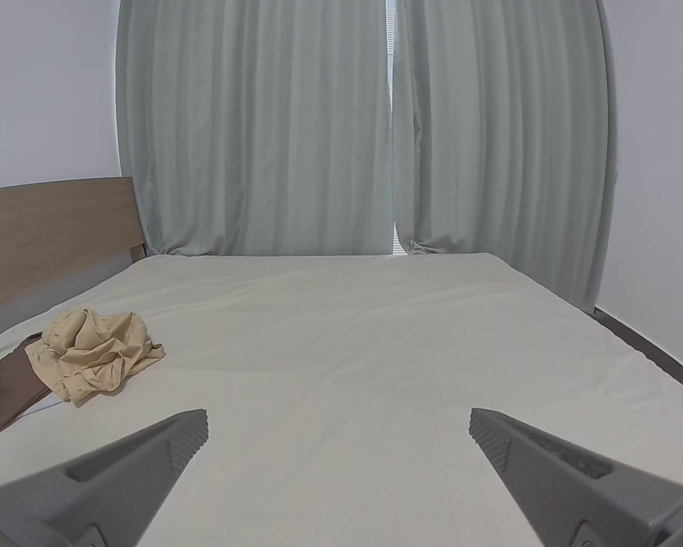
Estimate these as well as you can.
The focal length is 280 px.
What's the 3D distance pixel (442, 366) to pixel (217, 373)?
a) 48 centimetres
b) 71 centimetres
a)
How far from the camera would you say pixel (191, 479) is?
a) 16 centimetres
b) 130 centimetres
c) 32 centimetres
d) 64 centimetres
c)
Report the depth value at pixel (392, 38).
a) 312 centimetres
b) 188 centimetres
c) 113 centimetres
c)
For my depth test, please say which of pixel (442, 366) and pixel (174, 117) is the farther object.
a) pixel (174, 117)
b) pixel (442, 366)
a)
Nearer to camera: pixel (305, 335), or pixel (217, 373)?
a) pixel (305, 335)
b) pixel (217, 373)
b)
